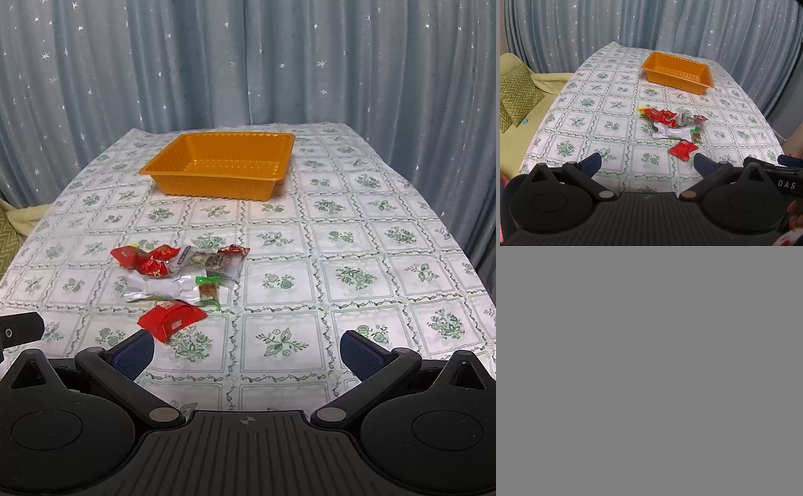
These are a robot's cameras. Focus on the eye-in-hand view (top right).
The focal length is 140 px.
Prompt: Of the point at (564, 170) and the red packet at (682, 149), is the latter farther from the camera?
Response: Yes

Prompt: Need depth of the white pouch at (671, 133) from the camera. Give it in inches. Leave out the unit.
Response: 13.5

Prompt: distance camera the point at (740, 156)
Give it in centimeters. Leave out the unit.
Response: 32.5

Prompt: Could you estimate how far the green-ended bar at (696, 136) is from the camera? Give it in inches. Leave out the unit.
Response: 13.6

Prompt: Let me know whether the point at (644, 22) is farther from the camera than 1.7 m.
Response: No

